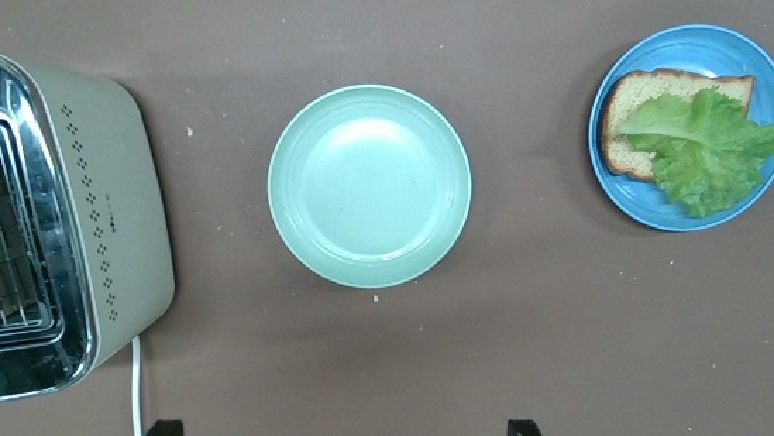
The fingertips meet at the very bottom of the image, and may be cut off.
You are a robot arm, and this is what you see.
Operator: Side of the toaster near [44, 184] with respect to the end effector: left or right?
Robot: Should be left.
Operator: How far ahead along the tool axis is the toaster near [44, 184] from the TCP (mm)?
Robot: I'd say 215 millimetres.
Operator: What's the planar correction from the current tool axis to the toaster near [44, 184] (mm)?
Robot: Go 222 millimetres to the left and 72 millimetres up.
